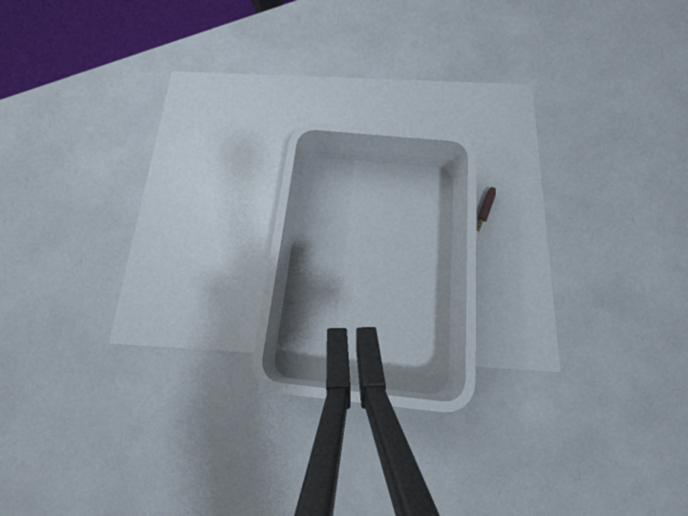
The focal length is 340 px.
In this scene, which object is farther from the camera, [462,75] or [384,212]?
[462,75]

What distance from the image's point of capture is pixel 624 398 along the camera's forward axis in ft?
1.037

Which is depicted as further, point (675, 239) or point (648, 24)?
point (648, 24)

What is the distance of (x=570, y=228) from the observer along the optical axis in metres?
0.360

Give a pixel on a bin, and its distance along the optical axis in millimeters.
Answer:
(374, 263), 350 millimeters

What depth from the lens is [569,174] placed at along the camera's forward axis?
1.235ft

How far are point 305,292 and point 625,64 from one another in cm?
47.0

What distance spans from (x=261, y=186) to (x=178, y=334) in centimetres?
17.6

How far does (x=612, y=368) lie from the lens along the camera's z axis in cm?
32.3

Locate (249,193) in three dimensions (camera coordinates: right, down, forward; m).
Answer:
(-0.104, -0.071, 0.377)

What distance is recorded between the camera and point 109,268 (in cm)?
35.7

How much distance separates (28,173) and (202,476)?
1.249 feet

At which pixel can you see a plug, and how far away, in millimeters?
[486, 206], 357 millimeters

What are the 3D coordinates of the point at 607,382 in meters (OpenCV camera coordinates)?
(0.246, 0.117, 0.320)

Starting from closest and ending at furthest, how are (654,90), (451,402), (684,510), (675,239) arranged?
(451,402)
(684,510)
(675,239)
(654,90)

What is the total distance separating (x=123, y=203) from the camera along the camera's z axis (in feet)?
1.235

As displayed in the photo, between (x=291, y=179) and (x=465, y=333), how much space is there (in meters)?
0.209

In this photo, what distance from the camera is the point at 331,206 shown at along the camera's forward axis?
1.206 ft

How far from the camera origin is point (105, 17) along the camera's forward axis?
159.7cm
